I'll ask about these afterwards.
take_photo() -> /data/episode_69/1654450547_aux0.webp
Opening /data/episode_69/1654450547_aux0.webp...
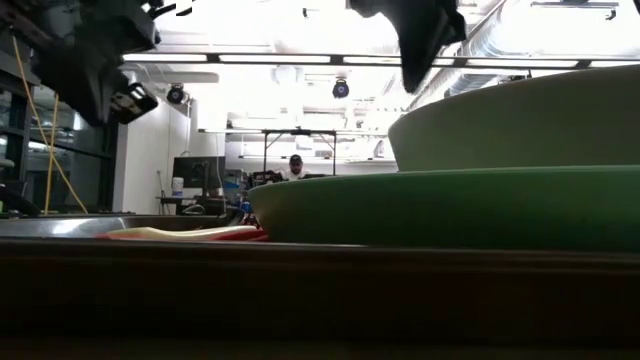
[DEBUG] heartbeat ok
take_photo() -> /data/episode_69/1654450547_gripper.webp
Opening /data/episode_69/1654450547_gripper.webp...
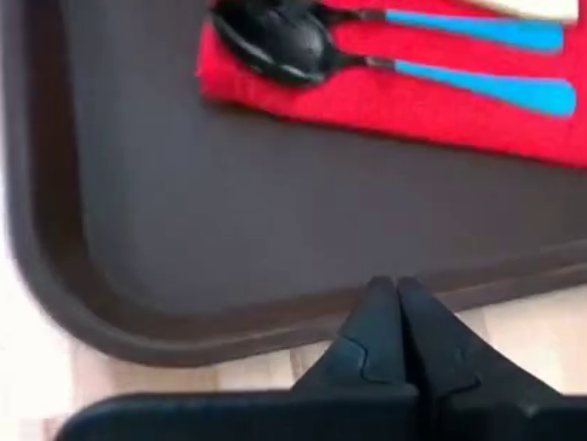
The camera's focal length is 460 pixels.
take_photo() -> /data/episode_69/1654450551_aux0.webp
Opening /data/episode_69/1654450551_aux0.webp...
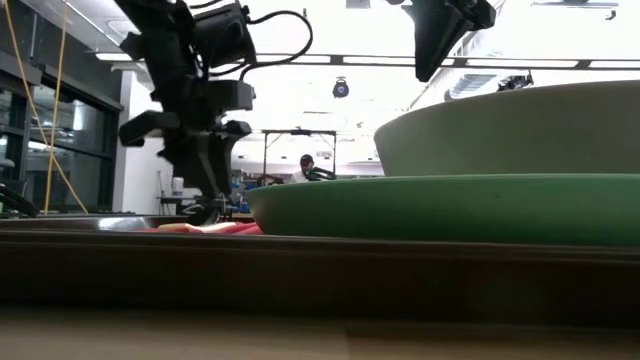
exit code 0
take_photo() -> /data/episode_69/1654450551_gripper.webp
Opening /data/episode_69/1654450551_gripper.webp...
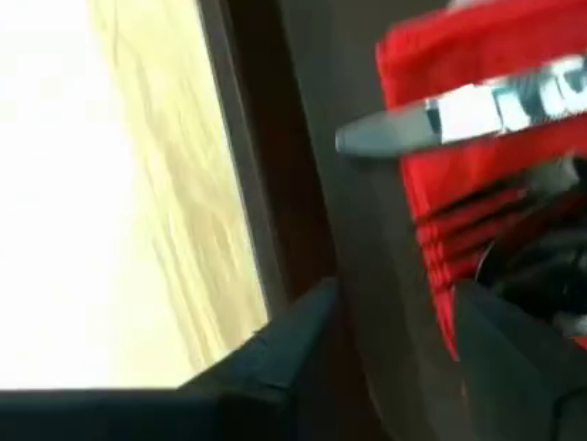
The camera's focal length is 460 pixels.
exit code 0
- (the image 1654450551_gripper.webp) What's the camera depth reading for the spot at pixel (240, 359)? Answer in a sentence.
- That's 0.069m.
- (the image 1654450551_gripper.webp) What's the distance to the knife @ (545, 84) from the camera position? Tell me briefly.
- Estimated at 0.122m.
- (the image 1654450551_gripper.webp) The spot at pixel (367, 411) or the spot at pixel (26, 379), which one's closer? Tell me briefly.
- The spot at pixel (367, 411), I think.
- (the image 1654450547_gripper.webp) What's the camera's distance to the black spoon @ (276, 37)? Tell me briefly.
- Roughly 0.232m from the viewpoint.
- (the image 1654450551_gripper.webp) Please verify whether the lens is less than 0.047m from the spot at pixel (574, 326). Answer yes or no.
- no
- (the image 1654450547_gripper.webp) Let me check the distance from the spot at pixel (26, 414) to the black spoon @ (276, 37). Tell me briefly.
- roughly 0.199m
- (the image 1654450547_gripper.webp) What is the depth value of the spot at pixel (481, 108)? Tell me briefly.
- Roughly 0.241m.
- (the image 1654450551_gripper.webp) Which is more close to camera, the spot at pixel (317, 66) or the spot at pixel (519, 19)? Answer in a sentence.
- Pretty sure it's the spot at pixel (519, 19).
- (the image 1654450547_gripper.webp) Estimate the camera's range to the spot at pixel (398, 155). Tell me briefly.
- About 0.242m.
